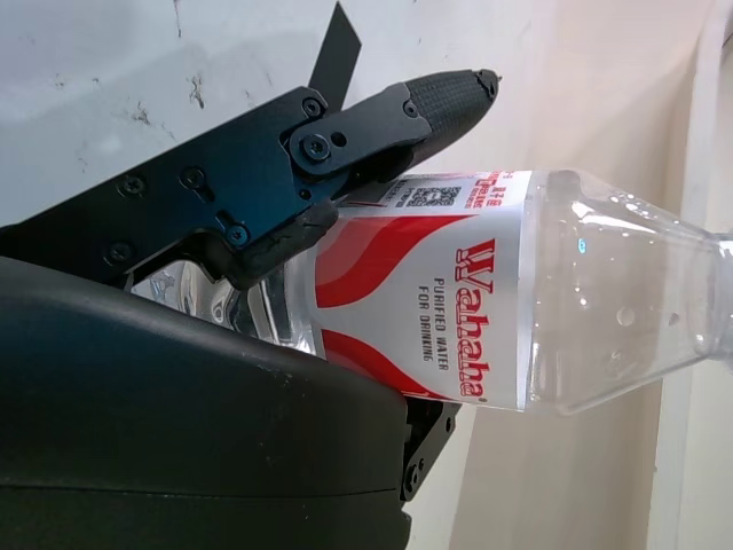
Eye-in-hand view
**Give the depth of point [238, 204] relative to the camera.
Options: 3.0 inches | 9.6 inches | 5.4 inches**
3.0 inches

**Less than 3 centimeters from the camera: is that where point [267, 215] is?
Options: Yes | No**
No

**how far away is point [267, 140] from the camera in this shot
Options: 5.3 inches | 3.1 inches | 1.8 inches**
3.1 inches

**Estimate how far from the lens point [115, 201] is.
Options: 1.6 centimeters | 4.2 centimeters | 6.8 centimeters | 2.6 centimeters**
6.8 centimeters

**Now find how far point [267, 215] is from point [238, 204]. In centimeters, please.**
0.5 centimeters.

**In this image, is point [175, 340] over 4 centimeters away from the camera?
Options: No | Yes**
Yes

